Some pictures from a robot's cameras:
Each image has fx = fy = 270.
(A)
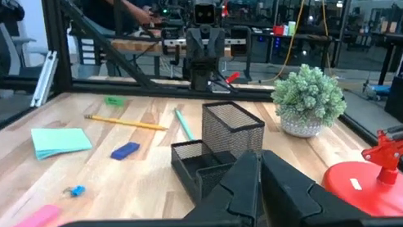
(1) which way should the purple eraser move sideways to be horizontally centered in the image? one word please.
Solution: Right.
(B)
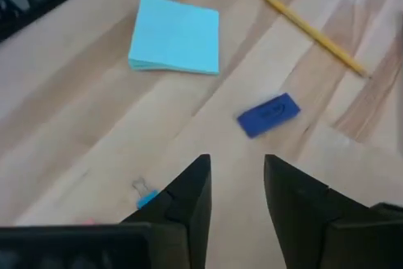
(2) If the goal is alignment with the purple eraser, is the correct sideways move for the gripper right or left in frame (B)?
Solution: Right.
